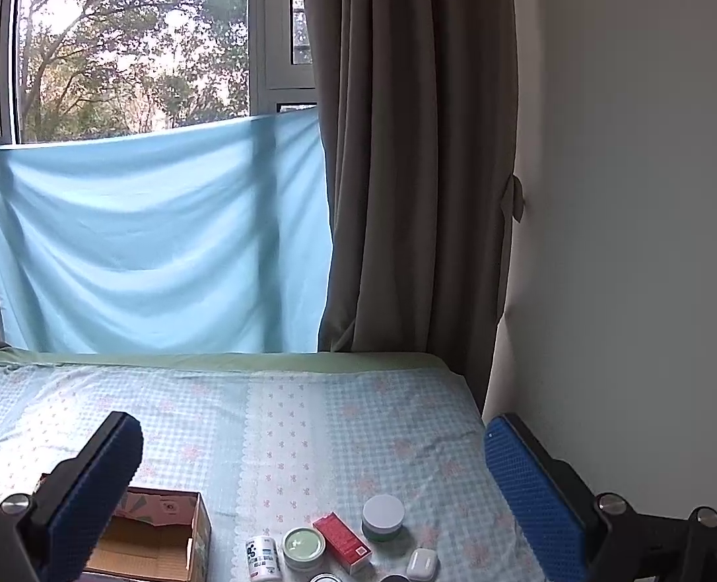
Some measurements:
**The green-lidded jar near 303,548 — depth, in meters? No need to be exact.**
0.53 m

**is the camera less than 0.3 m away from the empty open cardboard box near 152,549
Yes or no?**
No

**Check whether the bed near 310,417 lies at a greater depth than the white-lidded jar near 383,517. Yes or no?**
Yes

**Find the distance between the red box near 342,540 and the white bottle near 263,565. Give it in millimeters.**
129 mm

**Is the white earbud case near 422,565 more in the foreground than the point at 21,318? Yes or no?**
Yes

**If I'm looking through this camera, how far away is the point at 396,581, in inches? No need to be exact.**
19 in

